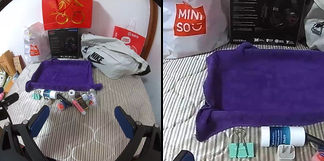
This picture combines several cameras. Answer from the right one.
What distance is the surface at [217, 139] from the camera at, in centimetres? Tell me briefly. From the viewpoint of this photo, the surface at [217, 139] is 30.5 centimetres away.
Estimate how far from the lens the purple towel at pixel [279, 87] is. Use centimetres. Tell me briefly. The z-distance from the camera to the purple towel at pixel [279, 87] is 39.4 centimetres.
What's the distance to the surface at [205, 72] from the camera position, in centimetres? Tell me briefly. The depth of the surface at [205, 72] is 45.1 centimetres.
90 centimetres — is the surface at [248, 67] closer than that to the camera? yes
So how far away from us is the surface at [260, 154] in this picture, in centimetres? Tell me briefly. The surface at [260, 154] appears at a camera distance of 28.1 centimetres.
